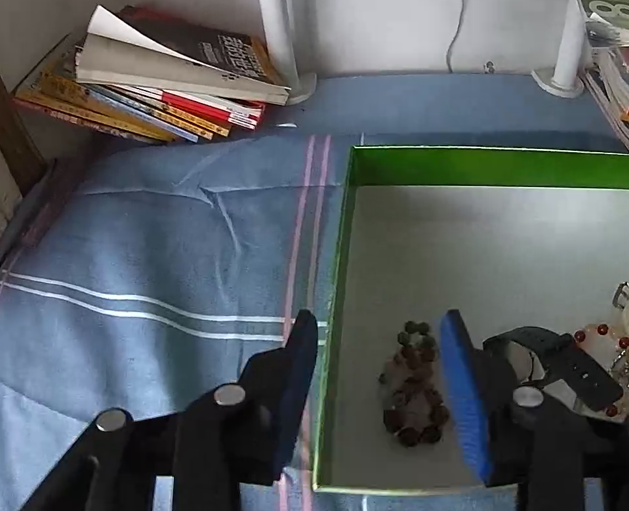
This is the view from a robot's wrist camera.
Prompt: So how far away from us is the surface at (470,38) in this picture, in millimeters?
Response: 438 mm

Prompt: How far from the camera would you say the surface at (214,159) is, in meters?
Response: 0.379 m

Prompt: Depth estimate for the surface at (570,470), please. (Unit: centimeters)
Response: 5.1 cm

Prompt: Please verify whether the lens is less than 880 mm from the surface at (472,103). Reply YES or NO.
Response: YES

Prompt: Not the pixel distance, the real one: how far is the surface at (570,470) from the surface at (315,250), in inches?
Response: 10.2 in

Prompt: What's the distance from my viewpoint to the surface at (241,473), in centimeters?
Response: 6.9 cm

